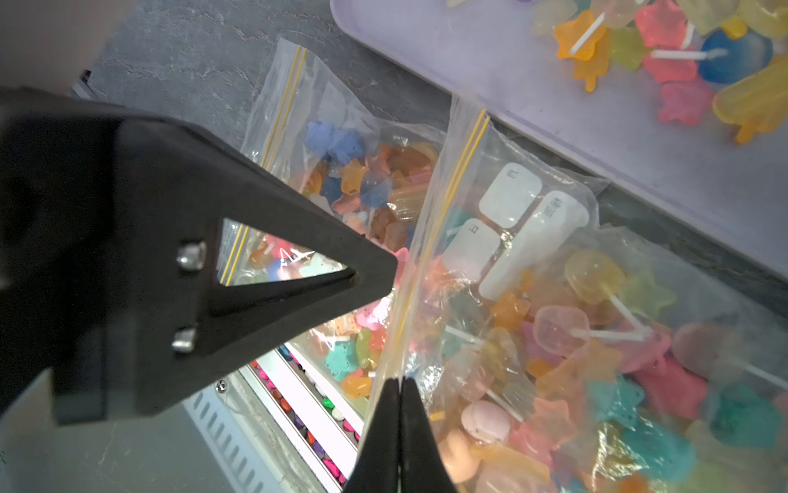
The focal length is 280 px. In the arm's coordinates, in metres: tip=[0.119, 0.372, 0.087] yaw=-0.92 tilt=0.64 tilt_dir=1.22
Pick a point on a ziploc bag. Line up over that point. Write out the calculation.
Ziploc bag: pixel (357, 161)
Spot straight below the gripper: (429, 357)
Error right in the picture ≈ -0.050 m
Error up in the picture ≈ 0.102 m
Picture right, in the arm's axes = (cos(yaw), sin(yaw)) = (cos(-0.92), sin(-0.92)) = (0.606, -0.796)
Picture up, in the arm's axes = (-sin(yaw), cos(yaw)) = (0.796, 0.606)
Move = error right × picture right + error up × picture up = -0.050 × (0.606, -0.796) + 0.102 × (0.796, 0.606) = (0.051, 0.102) m
Target = tip + move = (0.119, 0.372) + (0.051, 0.102) = (0.170, 0.474) m
Distance to move = √(0.051² + 0.102²) = 0.114 m
Lined up to begin with (within 0.02 m)? 0.114 ≥ 0.02, so no
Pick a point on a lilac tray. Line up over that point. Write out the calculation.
Lilac tray: pixel (469, 47)
Spot straight below the gripper: (429, 357)
Error right in the picture ≈ 0.017 m
Error up in the picture ≈ 0.163 m
Picture right, in the arm's axes = (cos(yaw), sin(yaw)) = (cos(-0.92), sin(-0.92)) = (0.606, -0.796)
Picture up, in the arm's axes = (-sin(yaw), cos(yaw)) = (0.796, 0.606)
Move = error right × picture right + error up × picture up = 0.017 × (0.606, -0.796) + 0.163 × (0.796, 0.606) = (0.140, 0.085) m
Target = tip + move = (0.119, 0.372) + (0.140, 0.085) = (0.259, 0.457) m
Distance to move = √(0.140² + 0.085²) = 0.164 m
Lined up to begin with (within 0.02 m)? 0.164 ≥ 0.02, so no
